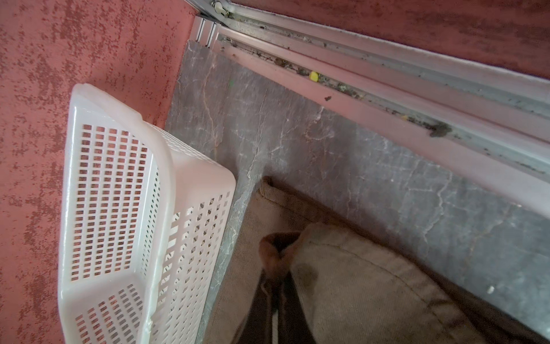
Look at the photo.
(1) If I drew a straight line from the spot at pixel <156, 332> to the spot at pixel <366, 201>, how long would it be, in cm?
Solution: Estimated: 19.7 centimeters.
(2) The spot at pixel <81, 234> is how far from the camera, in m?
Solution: Approximately 0.302 meters.
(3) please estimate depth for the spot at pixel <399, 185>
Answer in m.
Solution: Its depth is about 0.140 meters.
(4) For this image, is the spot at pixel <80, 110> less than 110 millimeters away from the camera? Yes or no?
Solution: No.
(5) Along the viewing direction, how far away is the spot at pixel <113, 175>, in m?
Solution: The depth is 0.301 meters.
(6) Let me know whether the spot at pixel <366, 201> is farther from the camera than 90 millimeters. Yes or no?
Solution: Yes.
